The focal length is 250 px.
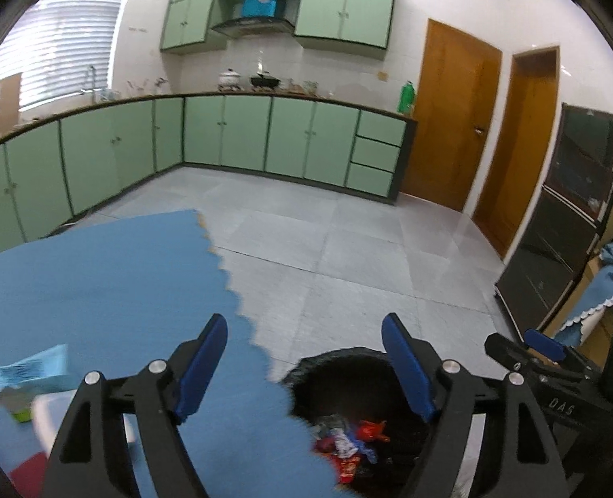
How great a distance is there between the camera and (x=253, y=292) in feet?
3.223

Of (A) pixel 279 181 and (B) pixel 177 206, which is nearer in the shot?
(B) pixel 177 206

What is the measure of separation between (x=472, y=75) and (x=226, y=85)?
252.8 cm

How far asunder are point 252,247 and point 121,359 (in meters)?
1.089

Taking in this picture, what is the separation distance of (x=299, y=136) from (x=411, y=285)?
147.3 centimetres

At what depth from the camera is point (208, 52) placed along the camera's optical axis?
204.6cm

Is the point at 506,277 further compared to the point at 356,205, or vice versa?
the point at 356,205

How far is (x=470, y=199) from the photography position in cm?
230.6

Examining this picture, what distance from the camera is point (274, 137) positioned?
1975mm

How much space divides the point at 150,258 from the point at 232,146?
6.897 ft

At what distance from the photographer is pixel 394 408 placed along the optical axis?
1.446 ft

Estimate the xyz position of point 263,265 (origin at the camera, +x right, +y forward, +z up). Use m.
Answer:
(-0.198, 1.131, -0.075)

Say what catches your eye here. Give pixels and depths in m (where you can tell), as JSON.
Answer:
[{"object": "dark cabinet", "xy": [566, 216]}, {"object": "light blue packet", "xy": [28, 374]}, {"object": "blue mat", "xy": [101, 281], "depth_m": 0.225}, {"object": "white container", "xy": [49, 414]}, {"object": "wrappers", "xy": [348, 443], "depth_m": 0.424}]

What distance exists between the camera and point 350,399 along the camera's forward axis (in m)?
0.490

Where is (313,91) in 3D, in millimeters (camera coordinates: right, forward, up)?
(58, 1811, 1342)

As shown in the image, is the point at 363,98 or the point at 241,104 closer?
the point at 241,104

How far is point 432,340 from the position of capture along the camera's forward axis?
87.1 centimetres

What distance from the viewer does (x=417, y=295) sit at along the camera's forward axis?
43.60 inches
